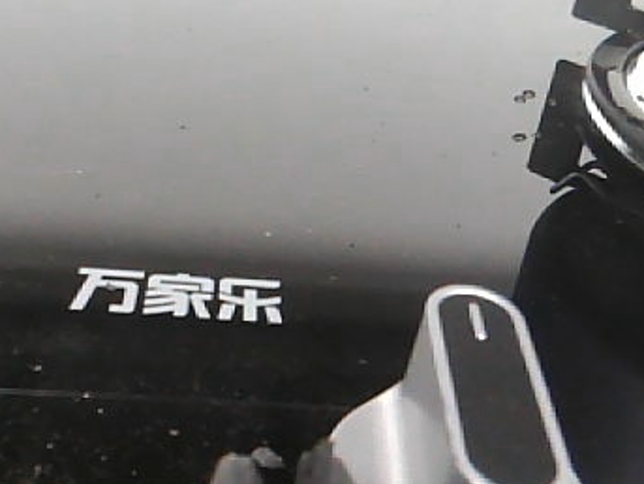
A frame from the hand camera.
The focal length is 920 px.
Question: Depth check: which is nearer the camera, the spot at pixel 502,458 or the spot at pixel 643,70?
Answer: Should be the spot at pixel 502,458.

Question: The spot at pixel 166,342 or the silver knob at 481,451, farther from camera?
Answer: Looks like the spot at pixel 166,342.

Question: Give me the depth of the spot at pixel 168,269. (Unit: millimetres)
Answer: Depth: 218 millimetres.

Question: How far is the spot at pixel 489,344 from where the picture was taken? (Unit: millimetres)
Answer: Its depth is about 146 millimetres.

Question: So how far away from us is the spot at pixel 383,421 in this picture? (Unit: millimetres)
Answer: 147 millimetres.

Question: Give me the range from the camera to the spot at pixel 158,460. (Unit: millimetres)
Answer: Its depth is about 165 millimetres.

